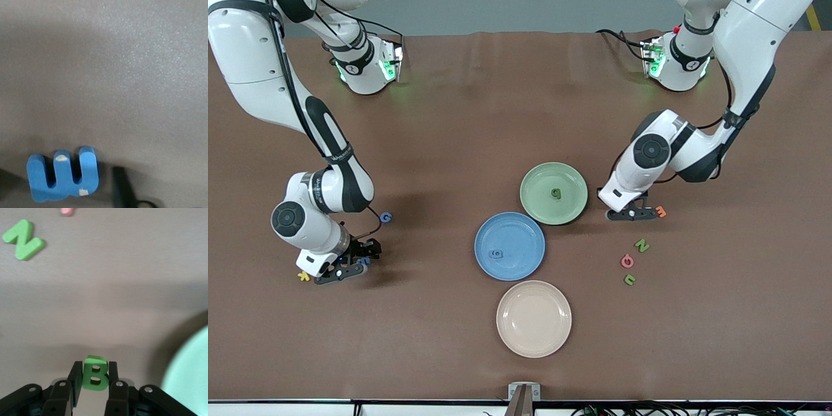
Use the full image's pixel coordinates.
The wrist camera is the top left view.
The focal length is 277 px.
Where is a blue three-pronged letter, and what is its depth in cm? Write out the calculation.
Position in the image: (62, 174)
Edge pixels: (28, 180), (98, 169)
Apparent size = √((98 - 28)² + (180 - 169)²) = 71 px
Physical size ≈ 3.7 cm
Depth = focal length · physical size / apparent size = 277 · 3.7 / 71 = 14.4 cm
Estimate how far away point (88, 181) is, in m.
0.14
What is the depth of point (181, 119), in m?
0.15
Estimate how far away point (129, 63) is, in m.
0.14
